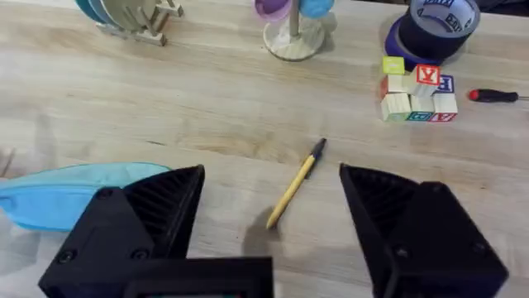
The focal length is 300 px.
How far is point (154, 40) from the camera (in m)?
0.504
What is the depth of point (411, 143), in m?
0.427
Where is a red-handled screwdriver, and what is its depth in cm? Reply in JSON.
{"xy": [495, 96], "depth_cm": 43.2}
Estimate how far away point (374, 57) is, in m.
0.484
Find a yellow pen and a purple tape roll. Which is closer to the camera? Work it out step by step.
Yellow pen: pixel (295, 182), depth: about 40.7 cm
Purple tape roll: pixel (393, 44), depth: about 46.2 cm
Comparison: 40.7 < 46.2
Closer to the camera: yellow pen
